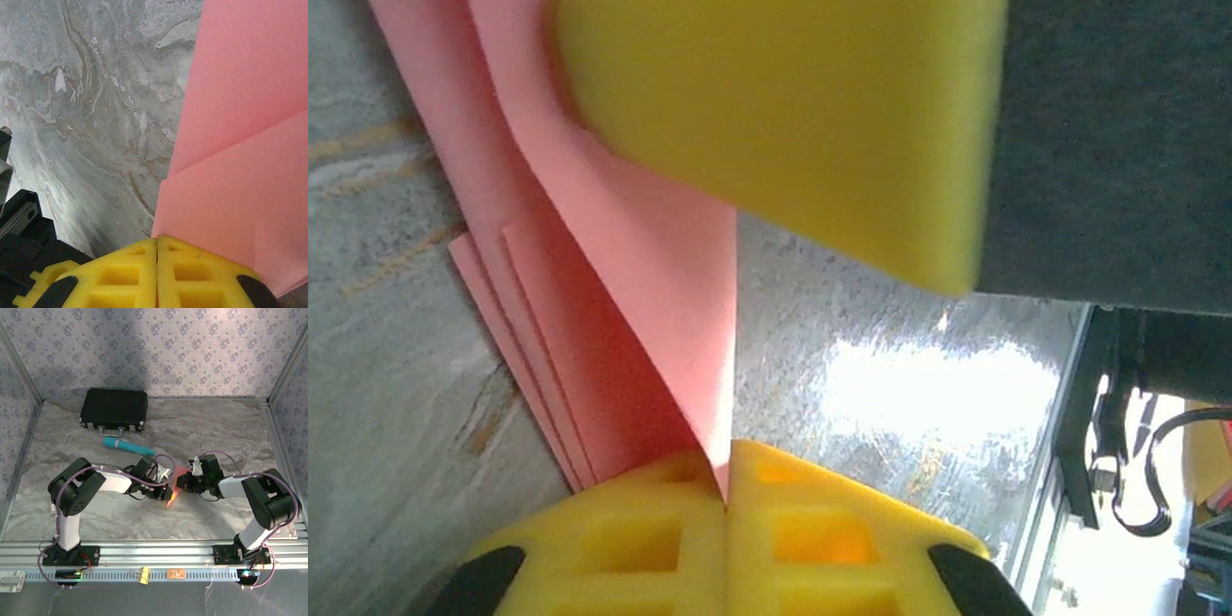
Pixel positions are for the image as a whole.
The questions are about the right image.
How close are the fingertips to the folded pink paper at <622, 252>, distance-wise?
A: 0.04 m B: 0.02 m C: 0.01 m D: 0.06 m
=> A
